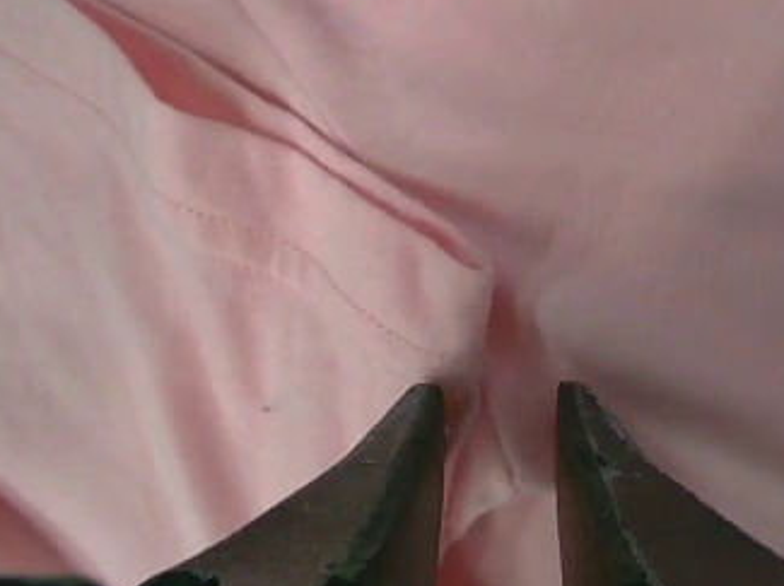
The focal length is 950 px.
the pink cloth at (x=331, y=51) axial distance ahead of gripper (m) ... 0.052
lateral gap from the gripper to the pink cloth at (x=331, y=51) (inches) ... 1.1 to the left
